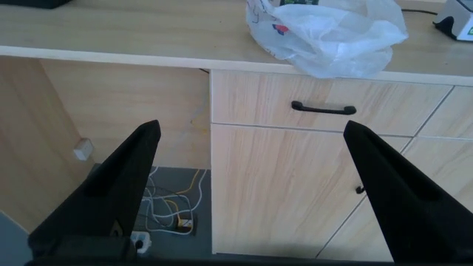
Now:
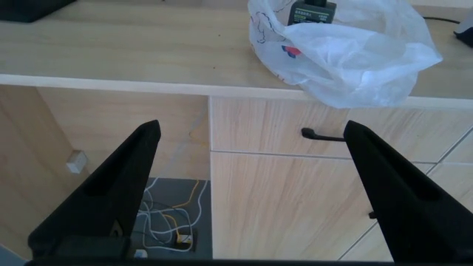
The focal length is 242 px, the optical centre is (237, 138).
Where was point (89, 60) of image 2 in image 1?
[106, 39]
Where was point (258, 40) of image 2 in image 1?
[253, 20]
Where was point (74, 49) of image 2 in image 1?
[92, 31]
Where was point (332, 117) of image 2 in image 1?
[317, 90]
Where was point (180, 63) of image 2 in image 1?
[185, 43]
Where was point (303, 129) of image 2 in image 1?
[293, 102]
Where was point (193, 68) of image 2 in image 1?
[196, 47]
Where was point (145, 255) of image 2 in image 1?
[148, 237]
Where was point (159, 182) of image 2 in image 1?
[161, 170]
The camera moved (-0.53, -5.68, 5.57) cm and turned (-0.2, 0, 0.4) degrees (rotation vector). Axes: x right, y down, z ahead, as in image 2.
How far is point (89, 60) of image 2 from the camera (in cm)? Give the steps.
Same point in image 1: (106, 39)
Lens distortion: small
Without the rotation = (106, 39) rotated by (0.2, 0, -0.4) degrees = (105, 39)
Shift in y = 39 − 60 = -21 px
Pixels from centre = 39 − 138 = -99 px
Depth = (focal length × move down − pixels from centre × move ahead) ÷ shift = (242 × (-5.68) − (-99) × 5.57) ÷ (-21) = (-1374.56 − (-551.43)) ÷ (-21) = -823.13 ÷ (-21) = 39.2 cm
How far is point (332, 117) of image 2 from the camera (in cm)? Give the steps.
Same point in image 1: (317, 90)
Lens distortion: small
Without the rotation = (317, 90) rotated by (0.2, 0, -0.4) degrees = (317, 89)
Shift in y = 89 − 117 = -28 px
Pixels from centre = 89 − 138 = -49 px
Depth = (focal length × move down − pixels from centre × move ahead) ÷ shift = (242 × (-5.68) − (-49) × 5.57) ÷ (-28) = (-1374.56 − (-272.93)) ÷ (-28) = -1101.63 ÷ (-28) = 39.3 cm
